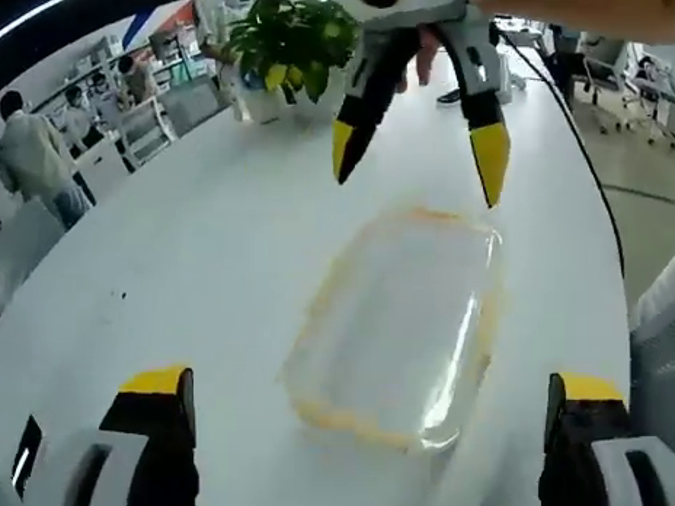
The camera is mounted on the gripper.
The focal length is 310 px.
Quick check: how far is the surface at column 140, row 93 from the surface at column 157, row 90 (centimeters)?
Somewhere around 26.4 centimeters.
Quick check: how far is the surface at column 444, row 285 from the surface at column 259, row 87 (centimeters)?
Somewhere around 72.2 centimeters.
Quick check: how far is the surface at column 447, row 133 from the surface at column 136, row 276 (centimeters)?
Somewhere around 58.7 centimeters.
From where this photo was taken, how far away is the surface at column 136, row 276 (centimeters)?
The depth is 40.7 centimeters.
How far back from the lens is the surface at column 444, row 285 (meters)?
The surface at column 444, row 285 sits about 0.277 meters away.
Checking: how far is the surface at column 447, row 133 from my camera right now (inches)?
Looks like 20.0 inches.
